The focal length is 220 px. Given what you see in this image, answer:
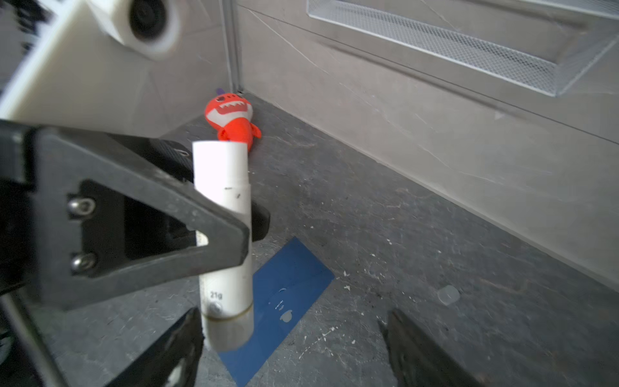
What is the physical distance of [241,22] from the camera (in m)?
0.682

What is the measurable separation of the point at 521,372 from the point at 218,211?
54.8 cm

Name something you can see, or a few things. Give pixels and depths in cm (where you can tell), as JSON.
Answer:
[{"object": "small clear cap", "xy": [448, 294]}, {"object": "red shark plush", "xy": [230, 117], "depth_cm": 56.0}, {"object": "white glue stick", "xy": [223, 171], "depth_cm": 9.1}, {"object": "dark blue envelope", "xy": [288, 294], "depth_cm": 38.5}]

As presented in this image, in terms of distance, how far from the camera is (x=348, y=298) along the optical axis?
0.394 meters

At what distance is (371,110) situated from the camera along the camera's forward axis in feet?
1.932

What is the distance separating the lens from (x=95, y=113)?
99 mm

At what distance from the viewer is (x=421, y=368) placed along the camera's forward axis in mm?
69

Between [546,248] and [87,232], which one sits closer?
[87,232]

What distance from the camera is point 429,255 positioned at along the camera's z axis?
463 mm

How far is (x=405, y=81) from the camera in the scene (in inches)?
19.89

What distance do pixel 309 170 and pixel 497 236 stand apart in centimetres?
47.1

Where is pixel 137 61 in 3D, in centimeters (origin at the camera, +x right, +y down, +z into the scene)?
(-7.6, -6.0, 10.4)

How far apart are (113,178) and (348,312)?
395mm

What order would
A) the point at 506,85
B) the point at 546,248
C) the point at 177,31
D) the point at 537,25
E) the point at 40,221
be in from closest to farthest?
the point at 40,221, the point at 177,31, the point at 537,25, the point at 506,85, the point at 546,248

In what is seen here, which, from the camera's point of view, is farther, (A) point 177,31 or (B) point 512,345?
(B) point 512,345

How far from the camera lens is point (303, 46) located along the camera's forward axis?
0.605m

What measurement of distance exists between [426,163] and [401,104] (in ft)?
0.529

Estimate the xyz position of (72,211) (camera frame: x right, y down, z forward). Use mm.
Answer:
(-80, 6, 77)
